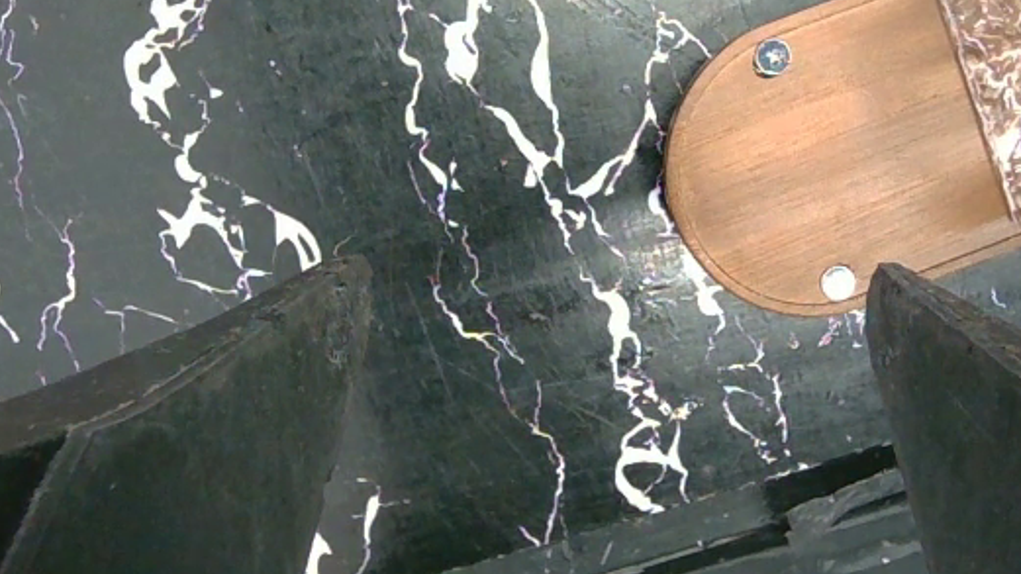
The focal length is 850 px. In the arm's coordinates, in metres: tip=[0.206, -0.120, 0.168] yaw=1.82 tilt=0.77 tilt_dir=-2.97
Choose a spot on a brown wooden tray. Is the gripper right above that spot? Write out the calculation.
Brown wooden tray: pixel (851, 145)
Where the gripper would land: (589, 183)
Offset right in the image ≈ 0.085 m
Offset up in the image ≈ 0.014 m
Image right, in the arm's axes = (cos(yaw), sin(yaw)) = (cos(1.82), sin(1.82)) = (-0.247, 0.969)
Image up, in the arm's axes = (-sin(yaw), cos(yaw)) = (-0.969, -0.247)
Move = offset right × image right + offset up × image up = 0.085 × (-0.247, 0.969) + 0.014 × (-0.969, -0.247) = (-0.035, 0.079) m
Goal = tip + move = (0.206, -0.120) + (-0.035, 0.079) = (0.171, -0.041) m
Distance to move = √((-0.035)² + 0.079²) = 0.086 m
Lined up (within 0.02 m)? 0.086 ≥ 0.02, so no
